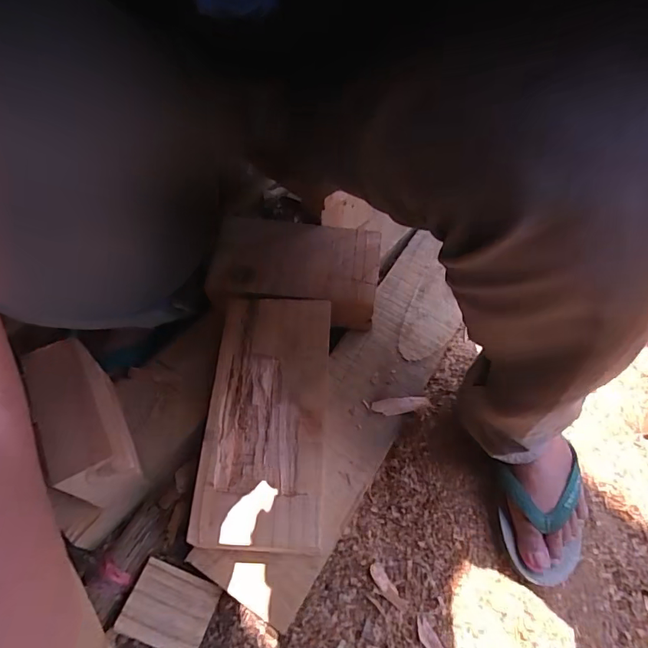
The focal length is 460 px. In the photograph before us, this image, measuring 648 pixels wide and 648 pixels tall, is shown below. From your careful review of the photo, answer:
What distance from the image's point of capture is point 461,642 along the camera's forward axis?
0.484m

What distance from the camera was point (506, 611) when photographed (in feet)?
1.643

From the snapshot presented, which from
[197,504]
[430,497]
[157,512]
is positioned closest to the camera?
[197,504]

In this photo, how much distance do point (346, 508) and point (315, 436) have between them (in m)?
0.093

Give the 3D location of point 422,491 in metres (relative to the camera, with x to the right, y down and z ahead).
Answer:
(0.117, 0.200, 0.548)

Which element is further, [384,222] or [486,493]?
[384,222]

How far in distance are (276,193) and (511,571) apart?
605mm

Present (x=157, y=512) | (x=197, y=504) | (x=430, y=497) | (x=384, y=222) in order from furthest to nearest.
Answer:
(x=384, y=222), (x=430, y=497), (x=157, y=512), (x=197, y=504)

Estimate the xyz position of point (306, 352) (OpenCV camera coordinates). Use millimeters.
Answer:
(-19, 31, 498)

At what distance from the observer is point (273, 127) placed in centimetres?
45.5

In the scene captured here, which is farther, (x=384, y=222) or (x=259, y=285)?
(x=384, y=222)

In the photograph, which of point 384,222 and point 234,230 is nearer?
point 234,230

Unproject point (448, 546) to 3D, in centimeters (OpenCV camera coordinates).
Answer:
(14.1, 25.4, 52.3)

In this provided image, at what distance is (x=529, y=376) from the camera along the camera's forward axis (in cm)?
36.8

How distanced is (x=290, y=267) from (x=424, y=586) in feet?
1.278

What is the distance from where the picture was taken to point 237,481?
43.6cm

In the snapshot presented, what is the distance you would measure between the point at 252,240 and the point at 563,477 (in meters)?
0.462

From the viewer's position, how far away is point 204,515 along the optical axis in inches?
16.31

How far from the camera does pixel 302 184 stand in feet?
1.819

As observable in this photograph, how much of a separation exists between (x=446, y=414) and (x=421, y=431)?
1.93 inches

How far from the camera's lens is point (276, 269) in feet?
1.823

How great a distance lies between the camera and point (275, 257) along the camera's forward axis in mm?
566

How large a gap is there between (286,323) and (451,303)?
9.27 inches
